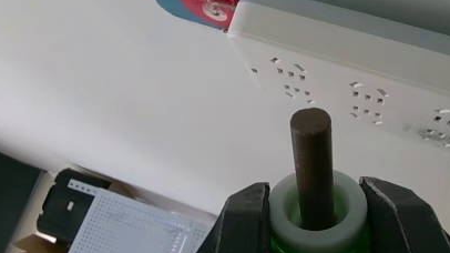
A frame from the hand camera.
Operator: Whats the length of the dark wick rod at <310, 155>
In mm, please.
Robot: approx. 25 millimeters
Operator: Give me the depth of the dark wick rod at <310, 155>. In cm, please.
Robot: approx. 8.1 centimeters
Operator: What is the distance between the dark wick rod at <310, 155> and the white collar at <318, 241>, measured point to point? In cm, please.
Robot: approx. 1.7 centimeters
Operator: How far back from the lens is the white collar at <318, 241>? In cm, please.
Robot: approx. 8.4 centimeters
